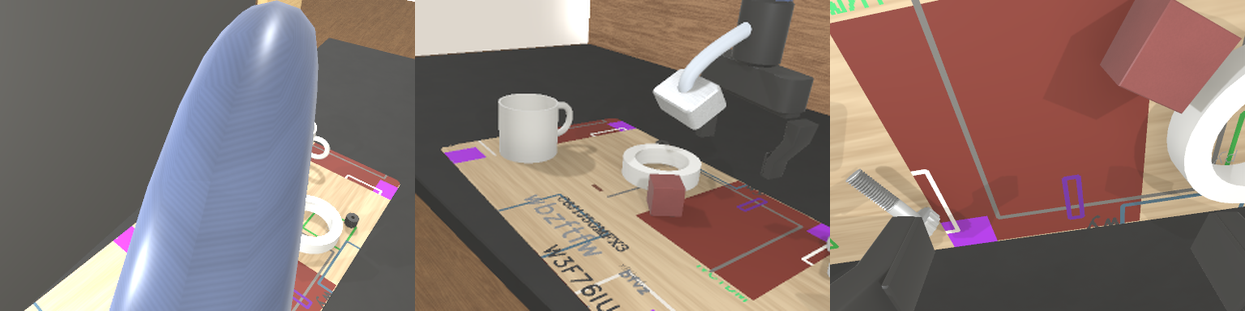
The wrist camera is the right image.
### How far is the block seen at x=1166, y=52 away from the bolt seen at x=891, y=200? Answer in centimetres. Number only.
19.1

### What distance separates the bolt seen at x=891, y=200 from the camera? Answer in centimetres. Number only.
18.0

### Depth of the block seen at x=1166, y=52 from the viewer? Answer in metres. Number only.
0.108

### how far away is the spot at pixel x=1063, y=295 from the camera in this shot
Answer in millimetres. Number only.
296

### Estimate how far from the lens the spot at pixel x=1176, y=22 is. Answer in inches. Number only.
4.0

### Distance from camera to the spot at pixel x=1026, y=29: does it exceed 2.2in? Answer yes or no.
Yes

